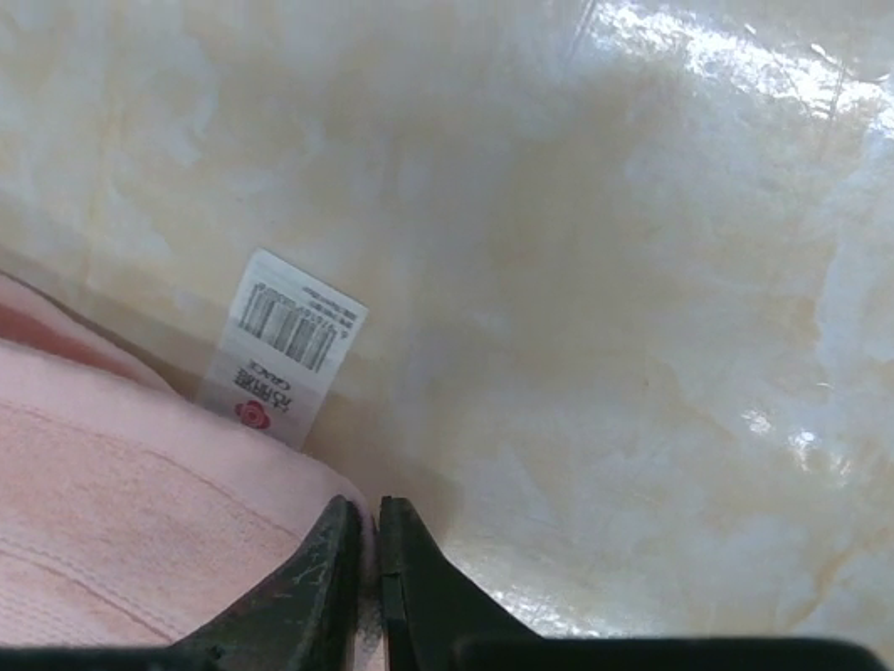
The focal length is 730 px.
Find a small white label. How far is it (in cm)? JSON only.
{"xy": [291, 327], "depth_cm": 16.9}
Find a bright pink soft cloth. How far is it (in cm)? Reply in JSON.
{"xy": [59, 512], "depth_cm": 19.1}
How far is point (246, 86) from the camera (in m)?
0.152
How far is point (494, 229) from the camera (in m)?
0.150
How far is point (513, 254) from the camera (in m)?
0.151
